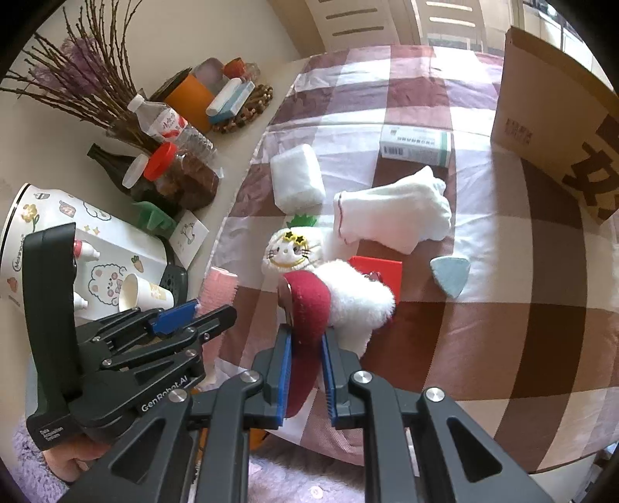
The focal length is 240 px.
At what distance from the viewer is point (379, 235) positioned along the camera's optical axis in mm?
234

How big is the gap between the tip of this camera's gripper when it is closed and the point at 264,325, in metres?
0.165

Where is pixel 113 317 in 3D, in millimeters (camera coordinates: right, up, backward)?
(-160, -42, -150)

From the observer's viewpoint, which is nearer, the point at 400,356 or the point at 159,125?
the point at 400,356

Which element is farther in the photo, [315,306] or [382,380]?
[315,306]

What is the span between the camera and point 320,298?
111 millimetres

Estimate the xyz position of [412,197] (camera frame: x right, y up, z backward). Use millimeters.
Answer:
(107, 70, -210)

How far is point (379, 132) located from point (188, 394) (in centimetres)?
36.8

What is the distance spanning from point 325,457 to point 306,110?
539 mm

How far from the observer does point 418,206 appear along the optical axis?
21.0 cm

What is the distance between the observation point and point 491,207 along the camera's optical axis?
209 mm

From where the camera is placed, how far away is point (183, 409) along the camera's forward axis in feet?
0.199

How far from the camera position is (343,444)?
205 millimetres

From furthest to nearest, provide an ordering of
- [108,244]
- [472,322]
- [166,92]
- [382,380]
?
1. [166,92]
2. [108,244]
3. [472,322]
4. [382,380]

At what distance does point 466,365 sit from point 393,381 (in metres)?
0.079

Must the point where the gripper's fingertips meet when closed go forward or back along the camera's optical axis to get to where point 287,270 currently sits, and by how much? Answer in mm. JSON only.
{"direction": "forward", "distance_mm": 126}

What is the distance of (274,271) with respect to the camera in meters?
0.264

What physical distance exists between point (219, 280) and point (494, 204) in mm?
305

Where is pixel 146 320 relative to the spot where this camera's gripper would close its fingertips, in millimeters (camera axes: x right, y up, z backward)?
(-129, -6, -30)

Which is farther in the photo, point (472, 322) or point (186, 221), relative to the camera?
point (186, 221)

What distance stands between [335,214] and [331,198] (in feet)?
0.188

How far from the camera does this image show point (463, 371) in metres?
0.183

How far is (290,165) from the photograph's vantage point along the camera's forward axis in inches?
11.39

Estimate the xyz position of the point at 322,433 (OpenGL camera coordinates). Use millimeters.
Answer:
(21, -183, -216)

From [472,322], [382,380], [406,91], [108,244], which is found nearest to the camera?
[382,380]

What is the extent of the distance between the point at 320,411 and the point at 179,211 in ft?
1.443

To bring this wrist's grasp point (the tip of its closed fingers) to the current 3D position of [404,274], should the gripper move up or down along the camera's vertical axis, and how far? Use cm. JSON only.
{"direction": "up", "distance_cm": 3.0}
